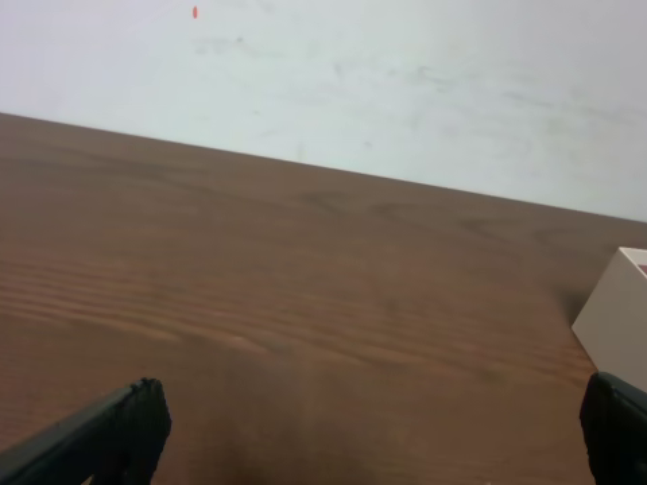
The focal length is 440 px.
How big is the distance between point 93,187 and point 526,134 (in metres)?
0.52

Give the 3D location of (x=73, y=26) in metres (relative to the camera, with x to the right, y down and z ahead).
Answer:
(-0.283, -0.246, 0.524)

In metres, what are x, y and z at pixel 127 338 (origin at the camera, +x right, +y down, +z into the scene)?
(-0.133, 0.066, 0.312)

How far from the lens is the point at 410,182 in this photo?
1.992 ft

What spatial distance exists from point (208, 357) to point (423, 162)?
40.4 cm

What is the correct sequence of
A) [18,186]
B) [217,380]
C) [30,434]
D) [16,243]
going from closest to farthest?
[30,434], [217,380], [16,243], [18,186]

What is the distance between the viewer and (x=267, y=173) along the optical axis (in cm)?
56.2

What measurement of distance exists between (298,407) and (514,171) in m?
0.47

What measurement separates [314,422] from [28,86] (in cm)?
54.7

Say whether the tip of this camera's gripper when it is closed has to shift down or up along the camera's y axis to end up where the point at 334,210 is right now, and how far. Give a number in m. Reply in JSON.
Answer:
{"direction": "up", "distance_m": 0.070}

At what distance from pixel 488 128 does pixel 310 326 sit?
38.0 centimetres

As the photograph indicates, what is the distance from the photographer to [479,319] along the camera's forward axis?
380 mm

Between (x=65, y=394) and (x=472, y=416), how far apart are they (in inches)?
10.14

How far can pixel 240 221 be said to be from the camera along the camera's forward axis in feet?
1.51

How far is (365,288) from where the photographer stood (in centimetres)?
39.5

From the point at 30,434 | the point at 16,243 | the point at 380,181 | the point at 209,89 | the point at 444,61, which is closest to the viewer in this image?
the point at 30,434

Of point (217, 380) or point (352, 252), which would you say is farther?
point (352, 252)

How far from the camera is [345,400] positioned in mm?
293

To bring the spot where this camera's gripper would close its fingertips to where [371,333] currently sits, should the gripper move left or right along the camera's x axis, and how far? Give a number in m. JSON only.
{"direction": "right", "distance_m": 0.031}

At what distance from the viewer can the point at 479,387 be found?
31.6 cm

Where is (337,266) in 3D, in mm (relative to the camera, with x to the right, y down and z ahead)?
(14, 23, 419)

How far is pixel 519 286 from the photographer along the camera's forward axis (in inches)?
17.10

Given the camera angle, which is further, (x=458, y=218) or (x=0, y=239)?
(x=458, y=218)

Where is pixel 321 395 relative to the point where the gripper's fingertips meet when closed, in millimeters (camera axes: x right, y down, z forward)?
(-9, 68, 199)

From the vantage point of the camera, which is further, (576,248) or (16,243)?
(576,248)

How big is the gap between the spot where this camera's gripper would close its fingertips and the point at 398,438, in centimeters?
20.4

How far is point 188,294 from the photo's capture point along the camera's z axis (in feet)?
1.18
